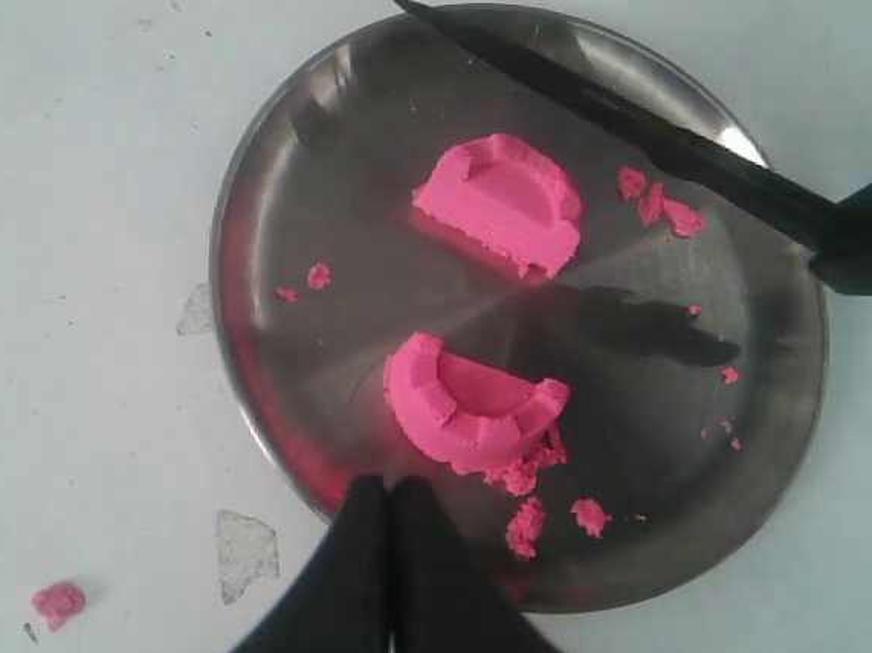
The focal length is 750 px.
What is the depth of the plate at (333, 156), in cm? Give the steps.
Real size ~ 25.9 cm
Opposite edges: (225, 184), (776, 504)
Size in the image = sqrt((776 - 225)**2 + (504 - 184)**2) = 637 px
Distance from the camera = focal length * real size / size in the image = 750 * 25.9 / 637 = 30.5 cm
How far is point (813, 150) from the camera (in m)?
0.388
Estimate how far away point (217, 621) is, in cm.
26.5
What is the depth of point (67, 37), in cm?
32.4
